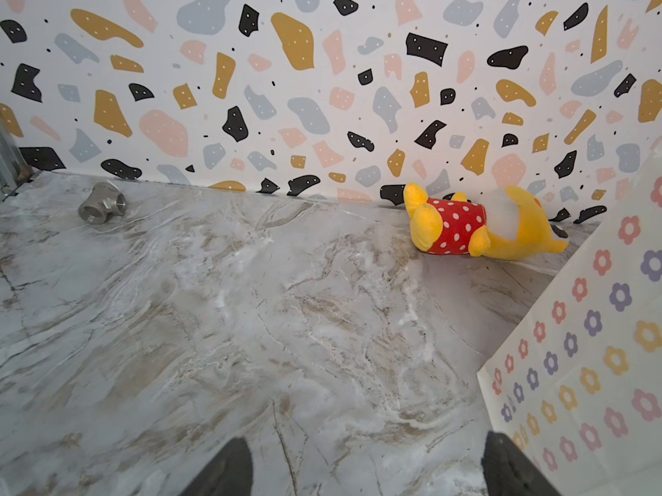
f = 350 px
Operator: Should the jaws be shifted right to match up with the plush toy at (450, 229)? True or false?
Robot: True.
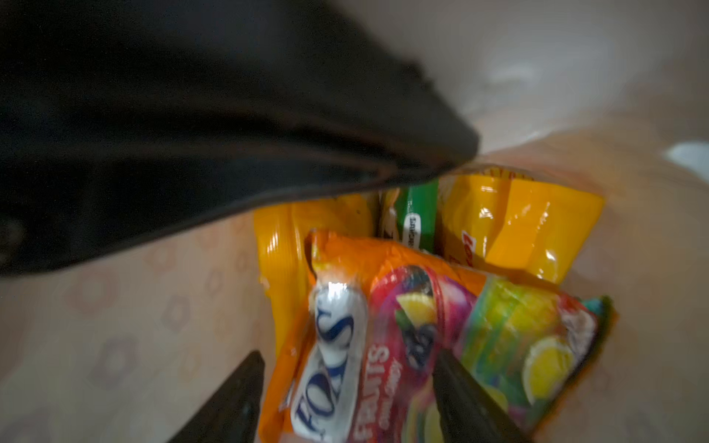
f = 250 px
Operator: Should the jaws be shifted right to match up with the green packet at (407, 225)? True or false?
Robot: True.
